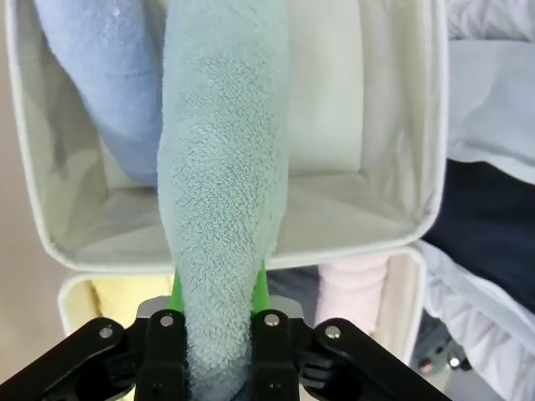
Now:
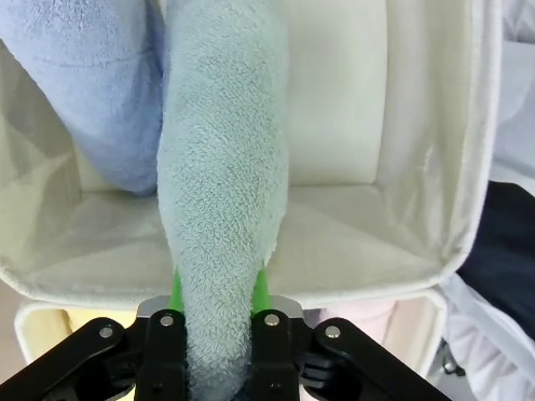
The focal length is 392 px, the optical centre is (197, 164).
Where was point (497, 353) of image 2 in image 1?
[492, 324]
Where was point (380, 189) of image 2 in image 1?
[365, 175]
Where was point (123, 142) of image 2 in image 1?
[148, 140]
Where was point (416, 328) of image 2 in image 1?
[405, 288]
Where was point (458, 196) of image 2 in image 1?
[425, 167]
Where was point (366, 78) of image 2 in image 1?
[346, 81]
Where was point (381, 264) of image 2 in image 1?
[366, 228]
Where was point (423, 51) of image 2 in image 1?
[391, 53]
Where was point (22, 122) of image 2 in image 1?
[62, 126]
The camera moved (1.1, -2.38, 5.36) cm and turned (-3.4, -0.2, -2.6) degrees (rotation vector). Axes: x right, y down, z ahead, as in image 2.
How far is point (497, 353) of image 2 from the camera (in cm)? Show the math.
In image 1: (492, 324)
Lens distortion: too large to triangulate
Depth ≈ 32.5 cm
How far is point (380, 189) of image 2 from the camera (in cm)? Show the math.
In image 1: (365, 175)
Lens distortion: too large to triangulate
Depth ≈ 30.1 cm
